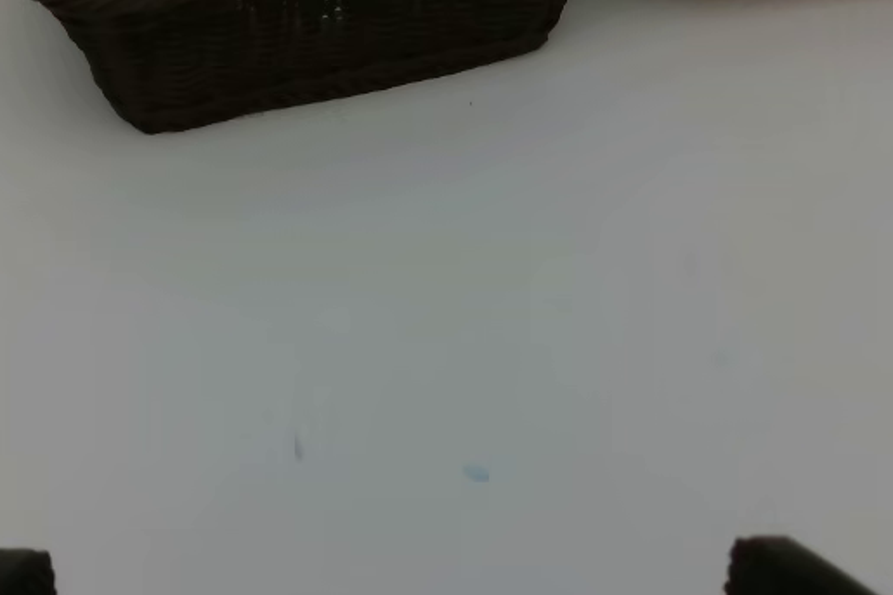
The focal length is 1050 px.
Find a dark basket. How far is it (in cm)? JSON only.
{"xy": [189, 47], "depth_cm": 48.7}
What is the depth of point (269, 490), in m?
0.418
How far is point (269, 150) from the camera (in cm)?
53.1
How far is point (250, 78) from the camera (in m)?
0.519
